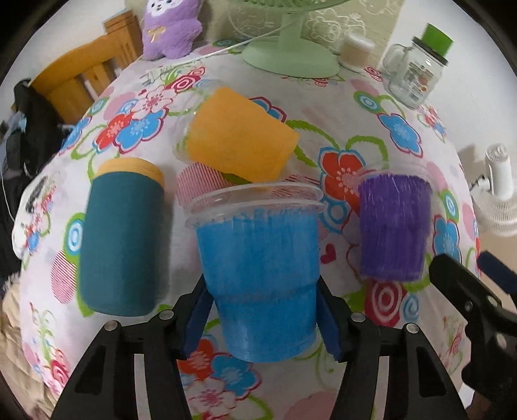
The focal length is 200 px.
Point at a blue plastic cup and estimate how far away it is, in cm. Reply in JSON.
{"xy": [257, 232], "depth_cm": 7.8}
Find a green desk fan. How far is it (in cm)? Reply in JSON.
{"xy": [290, 56], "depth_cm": 22.8}
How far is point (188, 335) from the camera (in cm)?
6.8
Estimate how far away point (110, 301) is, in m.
0.091
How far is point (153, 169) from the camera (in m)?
0.128
